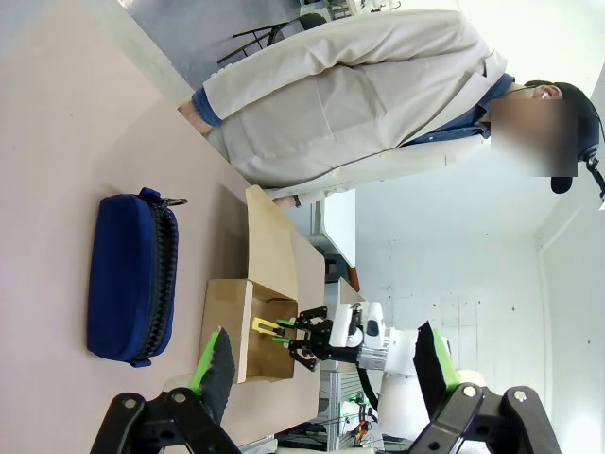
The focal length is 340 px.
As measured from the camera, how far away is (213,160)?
2.179ft

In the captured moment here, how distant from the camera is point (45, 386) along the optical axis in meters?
0.284

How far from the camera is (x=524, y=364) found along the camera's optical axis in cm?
263.1

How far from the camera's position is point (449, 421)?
0.080m

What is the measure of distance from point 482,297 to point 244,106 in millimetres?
3102

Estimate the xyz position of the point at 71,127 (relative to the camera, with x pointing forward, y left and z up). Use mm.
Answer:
(354, 296, 134)

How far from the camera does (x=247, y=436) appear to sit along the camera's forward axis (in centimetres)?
66.7

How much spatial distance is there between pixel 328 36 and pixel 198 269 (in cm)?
50.2

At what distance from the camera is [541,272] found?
9.221ft

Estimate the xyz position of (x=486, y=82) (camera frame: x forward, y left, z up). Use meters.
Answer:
(0.584, -0.375, 0.305)

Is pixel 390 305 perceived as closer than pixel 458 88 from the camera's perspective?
No

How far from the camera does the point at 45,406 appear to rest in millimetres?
276

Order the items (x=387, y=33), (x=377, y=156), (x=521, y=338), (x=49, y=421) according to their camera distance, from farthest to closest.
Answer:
(x=521, y=338) > (x=377, y=156) > (x=387, y=33) > (x=49, y=421)

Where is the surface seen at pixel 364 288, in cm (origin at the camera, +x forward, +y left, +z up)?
(344.8, -63.2, -57.3)

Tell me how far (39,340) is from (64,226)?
5.54 inches

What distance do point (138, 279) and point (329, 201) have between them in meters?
1.129

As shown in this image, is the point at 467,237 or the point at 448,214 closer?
the point at 448,214

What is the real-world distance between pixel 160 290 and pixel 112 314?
2.63 inches

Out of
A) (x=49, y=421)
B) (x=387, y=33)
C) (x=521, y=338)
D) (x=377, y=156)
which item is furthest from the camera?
(x=521, y=338)

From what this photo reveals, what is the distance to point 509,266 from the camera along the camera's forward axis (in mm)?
2974

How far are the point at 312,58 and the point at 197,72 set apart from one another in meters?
1.611

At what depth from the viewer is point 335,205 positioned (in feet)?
4.977
